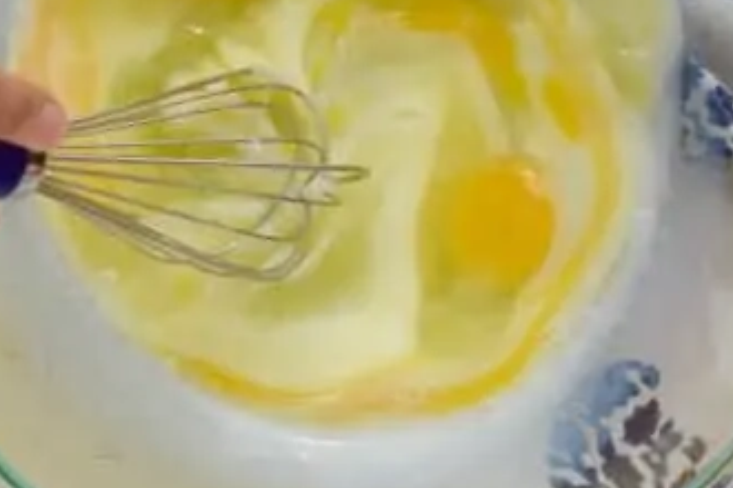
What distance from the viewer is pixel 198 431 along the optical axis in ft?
2.95

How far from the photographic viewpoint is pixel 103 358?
0.90 m

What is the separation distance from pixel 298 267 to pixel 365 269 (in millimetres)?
30

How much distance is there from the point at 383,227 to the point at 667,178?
0.41 ft

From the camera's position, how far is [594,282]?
922 mm

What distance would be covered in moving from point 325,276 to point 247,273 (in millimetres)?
48

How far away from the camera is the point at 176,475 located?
2.93 ft

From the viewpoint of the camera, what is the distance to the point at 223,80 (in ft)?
2.98

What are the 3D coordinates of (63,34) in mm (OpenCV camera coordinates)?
(-133, -92, 927)

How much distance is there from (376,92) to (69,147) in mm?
163

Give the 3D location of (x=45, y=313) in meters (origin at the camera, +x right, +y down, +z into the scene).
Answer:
(-0.14, 0.03, 0.90)

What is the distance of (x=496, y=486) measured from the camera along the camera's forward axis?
0.89m

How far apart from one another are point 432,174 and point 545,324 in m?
0.09

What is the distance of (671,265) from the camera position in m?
0.92

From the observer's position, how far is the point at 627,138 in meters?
0.93

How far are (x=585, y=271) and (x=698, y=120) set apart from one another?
0.08 m

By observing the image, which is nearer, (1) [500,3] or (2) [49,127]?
(2) [49,127]

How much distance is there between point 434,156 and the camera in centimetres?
95

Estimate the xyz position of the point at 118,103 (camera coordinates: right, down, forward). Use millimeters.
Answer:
(-109, -62, 935)

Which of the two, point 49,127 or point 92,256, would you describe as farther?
point 92,256
